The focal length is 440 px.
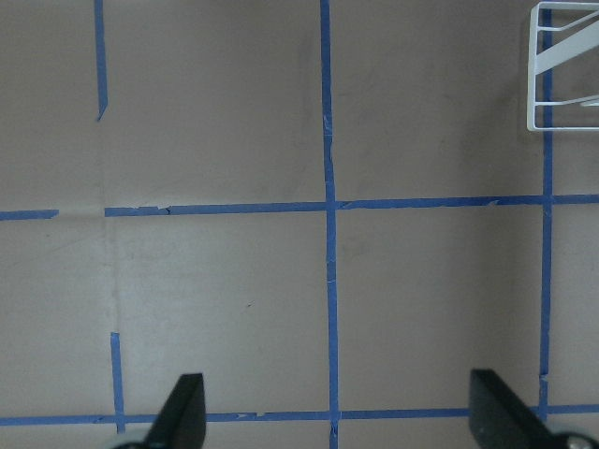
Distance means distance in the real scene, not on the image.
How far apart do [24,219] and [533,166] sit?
0.56 metres

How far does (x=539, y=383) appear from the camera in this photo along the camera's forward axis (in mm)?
491

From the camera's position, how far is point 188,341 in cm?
49.2

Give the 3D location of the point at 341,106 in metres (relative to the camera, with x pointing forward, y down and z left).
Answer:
(0.469, -0.128, -0.043)

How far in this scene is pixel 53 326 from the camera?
49.2 centimetres

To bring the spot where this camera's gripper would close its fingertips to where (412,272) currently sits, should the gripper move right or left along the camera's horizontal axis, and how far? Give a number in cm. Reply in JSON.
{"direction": "right", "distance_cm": 11.1}

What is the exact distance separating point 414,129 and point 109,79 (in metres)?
0.33

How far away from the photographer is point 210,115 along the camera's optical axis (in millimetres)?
472

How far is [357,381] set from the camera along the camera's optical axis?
49.3 centimetres

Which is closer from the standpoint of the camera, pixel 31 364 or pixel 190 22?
pixel 190 22

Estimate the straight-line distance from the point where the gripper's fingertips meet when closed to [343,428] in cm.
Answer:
38.2

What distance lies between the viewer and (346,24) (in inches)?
18.21

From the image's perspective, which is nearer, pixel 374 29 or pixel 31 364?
pixel 374 29

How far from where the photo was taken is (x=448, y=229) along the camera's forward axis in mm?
478

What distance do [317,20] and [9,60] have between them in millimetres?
337

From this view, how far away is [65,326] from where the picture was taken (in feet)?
1.61

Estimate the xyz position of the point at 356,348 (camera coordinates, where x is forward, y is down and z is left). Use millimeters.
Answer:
(490, 140, -62)

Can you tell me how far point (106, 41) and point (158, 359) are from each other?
1.164ft

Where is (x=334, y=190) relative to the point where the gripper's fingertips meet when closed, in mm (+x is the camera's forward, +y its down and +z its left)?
(316, -95, -25)

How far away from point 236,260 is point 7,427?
0.34 meters

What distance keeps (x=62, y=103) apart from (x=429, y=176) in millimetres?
407

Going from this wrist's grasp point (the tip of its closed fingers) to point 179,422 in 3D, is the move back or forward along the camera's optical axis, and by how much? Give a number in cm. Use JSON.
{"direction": "back", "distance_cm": 4.3}

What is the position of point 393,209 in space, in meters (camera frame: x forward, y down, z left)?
(0.477, -0.017, -0.101)

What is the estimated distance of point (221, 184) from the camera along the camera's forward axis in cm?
47.8
